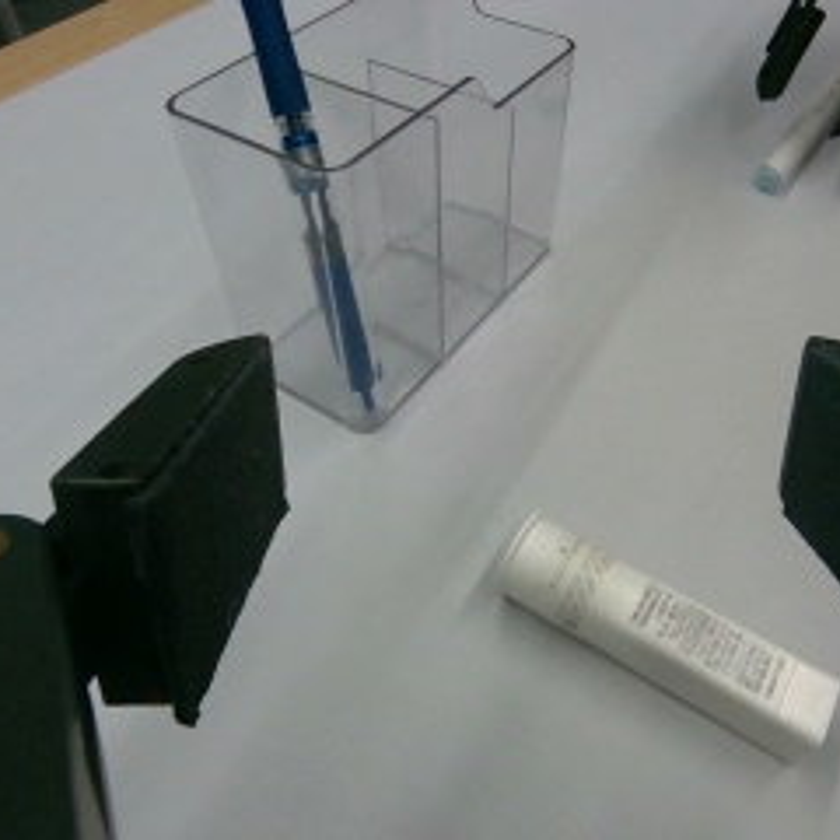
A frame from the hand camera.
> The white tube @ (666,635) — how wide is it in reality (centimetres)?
Close to 2.3 centimetres.
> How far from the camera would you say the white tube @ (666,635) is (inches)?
7.6 inches, roughly.
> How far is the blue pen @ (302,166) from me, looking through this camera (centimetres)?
Roughly 18.2 centimetres from the viewpoint.
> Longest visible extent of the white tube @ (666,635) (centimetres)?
My estimate is 8.9 centimetres.
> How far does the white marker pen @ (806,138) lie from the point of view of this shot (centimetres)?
That's 36.3 centimetres.
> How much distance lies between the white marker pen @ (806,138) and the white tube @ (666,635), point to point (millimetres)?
278 millimetres or so.
